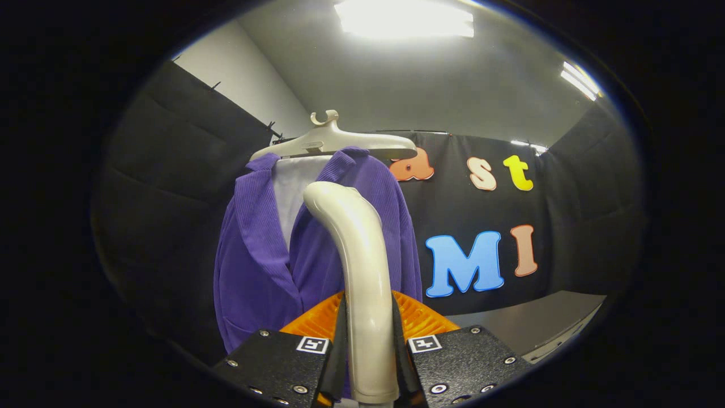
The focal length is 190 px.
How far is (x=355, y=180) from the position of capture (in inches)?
11.04

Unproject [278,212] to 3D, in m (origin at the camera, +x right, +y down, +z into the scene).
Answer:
(-0.148, 0.002, 0.284)

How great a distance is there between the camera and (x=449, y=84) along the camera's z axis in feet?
4.87

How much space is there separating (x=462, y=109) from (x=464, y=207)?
2.02 meters

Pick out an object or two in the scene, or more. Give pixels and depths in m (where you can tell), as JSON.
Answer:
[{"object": "hanger", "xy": [334, 141]}, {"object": "jacket", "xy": [254, 266]}, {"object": "steamer handle", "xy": [362, 272], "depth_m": 0.114}]

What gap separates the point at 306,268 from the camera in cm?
23.4

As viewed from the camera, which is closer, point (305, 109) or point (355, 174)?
point (355, 174)

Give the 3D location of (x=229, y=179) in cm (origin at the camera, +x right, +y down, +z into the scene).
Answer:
(-73.7, -19.4, 77.4)

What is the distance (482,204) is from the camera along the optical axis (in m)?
0.77

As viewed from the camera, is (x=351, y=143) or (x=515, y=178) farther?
(x=515, y=178)

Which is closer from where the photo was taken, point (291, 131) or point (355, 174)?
point (355, 174)

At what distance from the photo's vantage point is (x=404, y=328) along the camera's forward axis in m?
0.08

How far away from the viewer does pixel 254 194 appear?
261 millimetres

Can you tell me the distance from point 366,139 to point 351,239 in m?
0.29

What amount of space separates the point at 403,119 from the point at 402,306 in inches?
109.43

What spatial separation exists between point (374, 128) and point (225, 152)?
2.37m

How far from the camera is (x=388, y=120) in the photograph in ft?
7.93

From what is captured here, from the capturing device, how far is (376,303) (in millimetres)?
102
